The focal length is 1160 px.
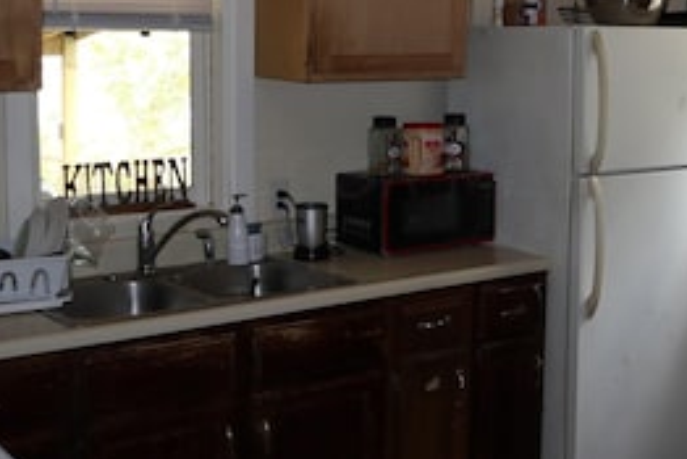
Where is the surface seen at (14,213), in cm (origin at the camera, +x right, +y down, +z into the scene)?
(-94, -5, 337)

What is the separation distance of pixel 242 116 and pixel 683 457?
6.25 ft

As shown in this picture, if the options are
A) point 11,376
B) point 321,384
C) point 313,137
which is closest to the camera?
point 11,376

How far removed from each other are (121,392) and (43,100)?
3.19 feet

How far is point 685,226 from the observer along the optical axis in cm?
382

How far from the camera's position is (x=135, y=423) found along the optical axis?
9.77 ft

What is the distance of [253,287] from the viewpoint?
359 centimetres

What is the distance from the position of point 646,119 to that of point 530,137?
0.37 metres

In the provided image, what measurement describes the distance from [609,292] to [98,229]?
1.60m

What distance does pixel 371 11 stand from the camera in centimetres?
358

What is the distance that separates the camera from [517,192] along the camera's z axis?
380 cm

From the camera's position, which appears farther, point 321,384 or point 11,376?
point 321,384

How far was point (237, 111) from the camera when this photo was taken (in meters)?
3.70

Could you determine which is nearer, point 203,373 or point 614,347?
point 203,373

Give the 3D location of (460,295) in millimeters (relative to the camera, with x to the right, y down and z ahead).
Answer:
(360, 200, 3556)

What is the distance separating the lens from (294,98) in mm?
3823

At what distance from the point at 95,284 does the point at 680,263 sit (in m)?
1.89

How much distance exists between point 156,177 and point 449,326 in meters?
1.03

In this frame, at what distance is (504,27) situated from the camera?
3834 millimetres

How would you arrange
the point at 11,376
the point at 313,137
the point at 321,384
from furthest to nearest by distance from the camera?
the point at 313,137 → the point at 321,384 → the point at 11,376

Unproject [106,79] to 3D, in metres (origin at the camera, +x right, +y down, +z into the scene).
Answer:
(-0.72, -0.46, 3.55)

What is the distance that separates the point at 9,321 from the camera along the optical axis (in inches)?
116

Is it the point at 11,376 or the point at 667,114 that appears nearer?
the point at 11,376
